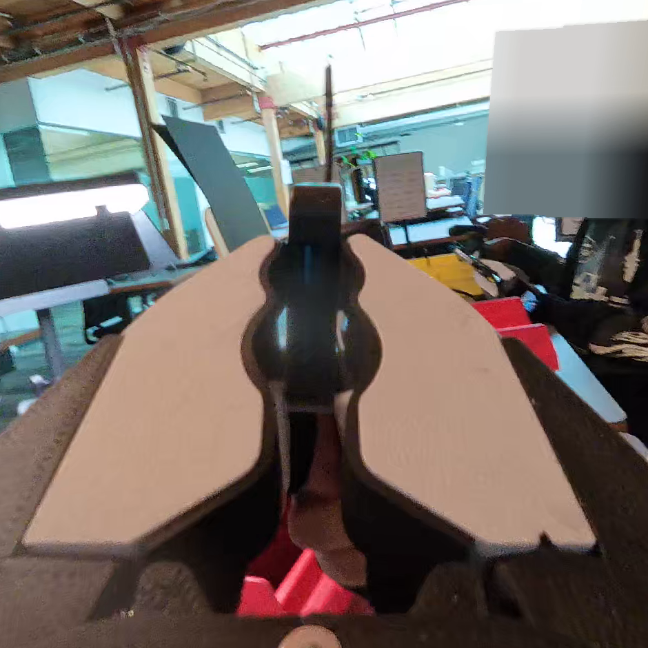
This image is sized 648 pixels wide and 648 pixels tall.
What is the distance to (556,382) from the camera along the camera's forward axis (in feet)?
0.288

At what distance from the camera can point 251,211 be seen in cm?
140.1

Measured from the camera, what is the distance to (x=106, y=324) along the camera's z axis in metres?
3.827

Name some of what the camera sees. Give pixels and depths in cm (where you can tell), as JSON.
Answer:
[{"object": "thin cable", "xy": [328, 121]}, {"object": "switch", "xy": [313, 294], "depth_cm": 12.7}, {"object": "slanted board", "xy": [54, 258], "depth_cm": 55.4}]

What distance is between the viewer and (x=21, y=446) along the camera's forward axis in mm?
75

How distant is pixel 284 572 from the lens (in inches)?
21.46

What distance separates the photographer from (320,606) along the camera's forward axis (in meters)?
0.433
